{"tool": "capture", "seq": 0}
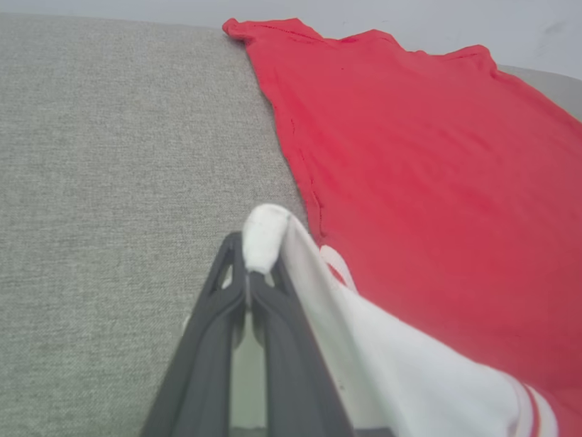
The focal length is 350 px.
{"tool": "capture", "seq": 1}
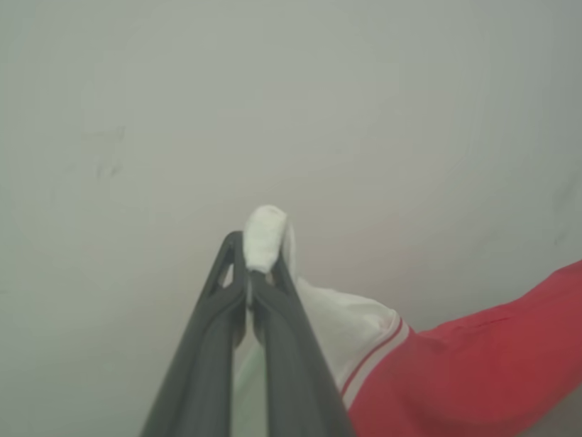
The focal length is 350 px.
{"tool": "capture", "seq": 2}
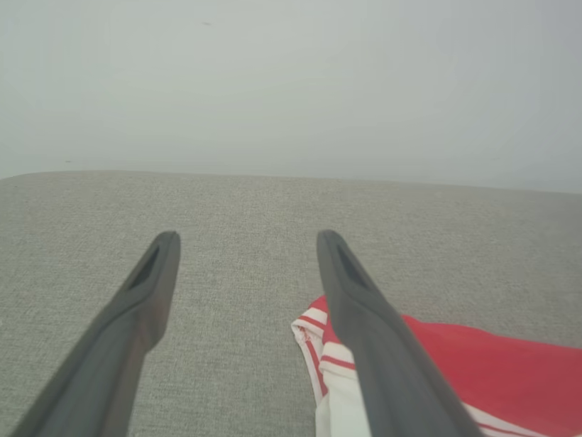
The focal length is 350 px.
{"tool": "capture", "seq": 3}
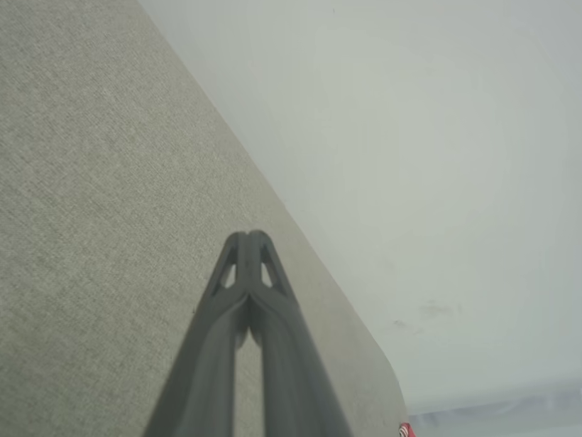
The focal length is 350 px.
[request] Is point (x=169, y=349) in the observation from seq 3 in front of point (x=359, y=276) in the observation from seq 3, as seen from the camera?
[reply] yes
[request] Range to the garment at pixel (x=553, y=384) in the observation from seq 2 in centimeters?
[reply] 21.2 cm
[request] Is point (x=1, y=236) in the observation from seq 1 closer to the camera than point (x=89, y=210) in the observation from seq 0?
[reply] no
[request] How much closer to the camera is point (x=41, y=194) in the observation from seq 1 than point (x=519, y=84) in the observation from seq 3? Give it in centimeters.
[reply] 28.4 cm
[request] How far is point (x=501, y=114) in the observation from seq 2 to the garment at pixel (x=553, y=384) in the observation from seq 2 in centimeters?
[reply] 47.5 cm
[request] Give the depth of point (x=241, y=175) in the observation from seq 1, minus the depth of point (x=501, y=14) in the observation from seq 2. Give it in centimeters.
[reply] -14.6 cm
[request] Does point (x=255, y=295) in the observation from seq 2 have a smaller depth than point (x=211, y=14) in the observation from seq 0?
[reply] yes
